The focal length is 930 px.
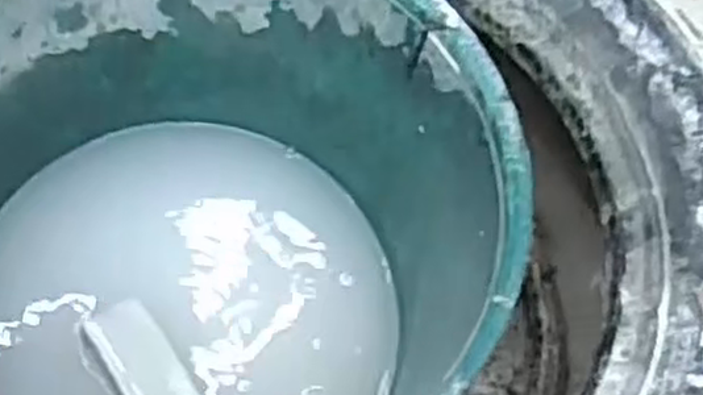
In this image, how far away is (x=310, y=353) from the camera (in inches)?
22.78

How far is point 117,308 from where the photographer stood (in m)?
0.554

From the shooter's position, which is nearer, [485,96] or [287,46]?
[485,96]

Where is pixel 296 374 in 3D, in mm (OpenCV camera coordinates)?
(-34, 109, 567)

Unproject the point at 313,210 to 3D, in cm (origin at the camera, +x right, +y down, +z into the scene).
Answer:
(-2.6, 0.8, 61.8)

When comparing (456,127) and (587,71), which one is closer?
(456,127)

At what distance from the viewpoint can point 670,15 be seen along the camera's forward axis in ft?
2.046

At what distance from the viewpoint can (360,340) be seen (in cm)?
58.4

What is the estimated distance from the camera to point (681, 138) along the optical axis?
1.885ft

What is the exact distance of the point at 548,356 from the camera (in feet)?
2.265

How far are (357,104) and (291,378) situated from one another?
0.170 m

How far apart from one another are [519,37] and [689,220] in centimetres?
16.2

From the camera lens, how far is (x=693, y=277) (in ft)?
1.744

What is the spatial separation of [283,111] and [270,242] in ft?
0.283

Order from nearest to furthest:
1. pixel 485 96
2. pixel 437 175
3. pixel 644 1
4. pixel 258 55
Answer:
pixel 485 96 → pixel 437 175 → pixel 258 55 → pixel 644 1

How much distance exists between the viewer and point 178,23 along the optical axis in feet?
1.811

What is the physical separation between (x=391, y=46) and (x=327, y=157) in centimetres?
12.6

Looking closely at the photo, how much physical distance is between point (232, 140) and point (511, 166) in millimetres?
250

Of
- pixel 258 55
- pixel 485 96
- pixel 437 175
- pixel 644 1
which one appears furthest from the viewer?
pixel 644 1

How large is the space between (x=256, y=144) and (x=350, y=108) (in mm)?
89

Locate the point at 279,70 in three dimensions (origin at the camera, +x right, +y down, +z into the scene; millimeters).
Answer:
(-44, -77, 569)

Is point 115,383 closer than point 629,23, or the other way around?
point 115,383

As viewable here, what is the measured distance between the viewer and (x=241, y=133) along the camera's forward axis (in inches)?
24.76
